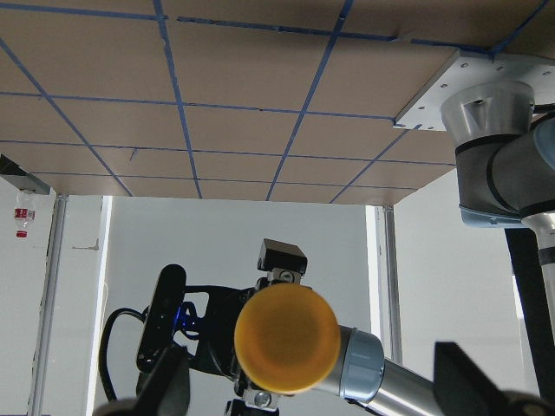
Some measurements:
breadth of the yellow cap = 6.5 cm
